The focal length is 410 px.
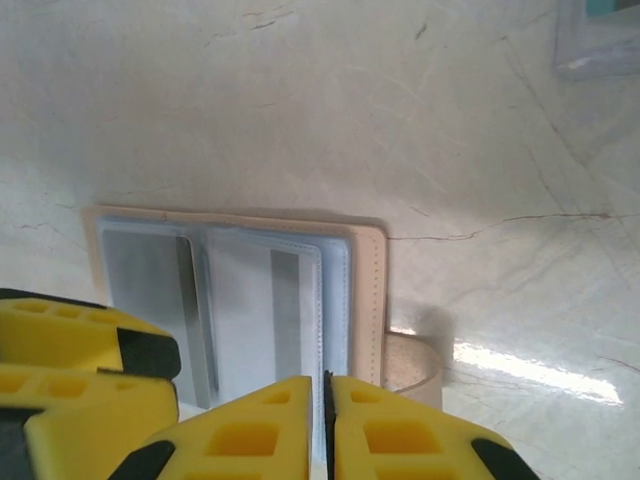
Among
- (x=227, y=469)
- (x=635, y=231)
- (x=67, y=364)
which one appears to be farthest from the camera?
(x=67, y=364)

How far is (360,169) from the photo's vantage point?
0.144m

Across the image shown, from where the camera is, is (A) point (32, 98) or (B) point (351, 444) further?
(A) point (32, 98)

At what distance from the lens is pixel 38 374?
9.9cm

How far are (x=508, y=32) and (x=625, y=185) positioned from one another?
0.053 m

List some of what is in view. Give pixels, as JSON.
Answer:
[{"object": "clear plastic box", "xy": [611, 33]}]

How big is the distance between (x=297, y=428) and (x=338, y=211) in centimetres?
9.6

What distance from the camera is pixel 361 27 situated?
0.132m

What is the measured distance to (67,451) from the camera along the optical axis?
0.286 ft

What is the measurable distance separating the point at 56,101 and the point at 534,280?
0.746 ft

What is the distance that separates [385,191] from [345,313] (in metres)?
0.047

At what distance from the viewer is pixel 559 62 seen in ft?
0.370

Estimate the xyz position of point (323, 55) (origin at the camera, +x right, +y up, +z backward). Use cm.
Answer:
(0.1, 6.3, -14.0)

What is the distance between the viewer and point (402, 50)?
12.9cm

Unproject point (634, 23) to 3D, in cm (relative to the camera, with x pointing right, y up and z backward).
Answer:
(7.3, 5.0, -9.6)

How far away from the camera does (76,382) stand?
0.332ft

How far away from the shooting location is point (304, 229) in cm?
16.0

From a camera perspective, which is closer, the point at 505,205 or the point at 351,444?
the point at 351,444
